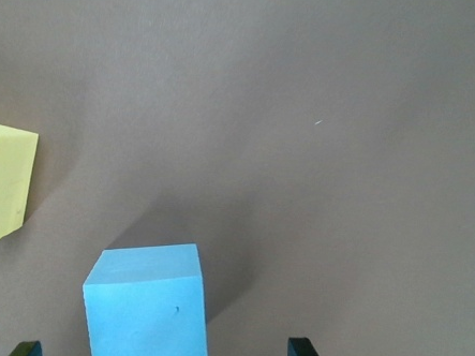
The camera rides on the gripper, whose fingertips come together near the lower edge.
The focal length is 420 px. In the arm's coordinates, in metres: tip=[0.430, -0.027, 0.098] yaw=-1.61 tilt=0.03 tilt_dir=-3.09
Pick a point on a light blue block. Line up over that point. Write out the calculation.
Light blue block: pixel (144, 301)
Going straight down, the gripper lands at: (170, 300)
Offset right in the image ≈ -0.014 m
Offset up in the image ≈ -0.001 m
Image right, in the arm's axes = (cos(yaw), sin(yaw)) = (cos(-1.61), sin(-1.61)) = (-0.039, -0.999)
Image up, in the arm's axes = (-sin(yaw), cos(yaw)) = (0.999, -0.039)
Move = offset right × image right + offset up × image up = -0.014 × (-0.039, -0.999) + (-0.001) × (0.999, -0.039) = (0.000, 0.014) m
Target = tip + move = (0.430, -0.027) + (0.000, 0.014) = (0.430, -0.013) m
Length of the move = √(0.000² + 0.014²) = 0.014 m
Lined up already (within 0.02 m)? 0.014 < 0.02, so yes
